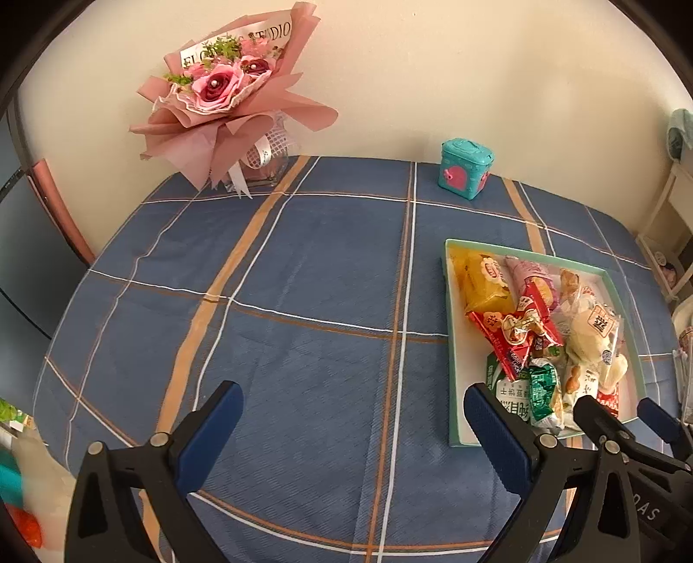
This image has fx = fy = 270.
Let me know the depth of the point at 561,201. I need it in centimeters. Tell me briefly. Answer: It's 42.4 centimetres away.
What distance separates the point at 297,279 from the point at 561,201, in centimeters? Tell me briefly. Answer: 58.3 centimetres or so.
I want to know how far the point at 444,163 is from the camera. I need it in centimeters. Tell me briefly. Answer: Around 38.6 centimetres.
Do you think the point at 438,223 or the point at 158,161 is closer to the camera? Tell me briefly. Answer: That would be the point at 438,223.
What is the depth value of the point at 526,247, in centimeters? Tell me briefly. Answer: About 33.3 centimetres from the camera.
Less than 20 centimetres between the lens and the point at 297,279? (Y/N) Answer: N.
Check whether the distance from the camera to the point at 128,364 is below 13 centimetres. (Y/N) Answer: N.
